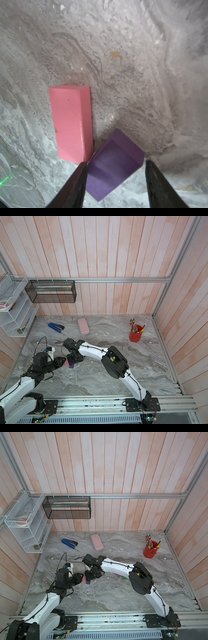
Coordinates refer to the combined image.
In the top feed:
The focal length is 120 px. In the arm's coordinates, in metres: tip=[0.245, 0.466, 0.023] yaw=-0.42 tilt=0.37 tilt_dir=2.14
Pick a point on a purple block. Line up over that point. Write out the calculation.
Purple block: at (114, 162)
Where the gripper would land: (118, 169)
Error right in the picture ≈ -0.001 m
Error up in the picture ≈ 0.012 m
Picture right, in the arm's axes = (cos(yaw), sin(yaw)) = (cos(-0.42), sin(-0.42)) = (0.913, -0.408)
Picture up, in the arm's axes = (-sin(yaw), cos(yaw)) = (0.408, 0.913)
Move = error right × picture right + error up × picture up = -0.001 × (0.913, -0.408) + 0.012 × (0.408, 0.913) = (0.004, 0.011) m
Goal = tip + move = (0.245, 0.466) + (0.004, 0.011) = (0.249, 0.477) m
Length of the move = √(0.004² + 0.011²) = 0.012 m
Lined up before the move (within 0.02 m)? 0.012 < 0.02, so yes
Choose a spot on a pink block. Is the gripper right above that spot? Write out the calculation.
Pink block: at (71, 122)
Where the gripper would land: (118, 169)
Error right in the picture ≈ -0.034 m
Error up in the picture ≈ 0.037 m
Picture right, in the arm's axes = (cos(yaw), sin(yaw)) = (cos(-0.42), sin(-0.42)) = (0.913, -0.408)
Picture up, in the arm's axes = (-sin(yaw), cos(yaw)) = (0.408, 0.913)
Move = error right × picture right + error up × picture up = -0.034 × (0.913, -0.408) + 0.037 × (0.408, 0.913) = (-0.016, 0.048) m
Goal = tip + move = (0.245, 0.466) + (-0.016, 0.048) = (0.229, 0.514) m
Length of the move = √((-0.016)² + 0.048²) = 0.051 m
Lined up (within 0.02 m)? 0.051 ≥ 0.02, so no
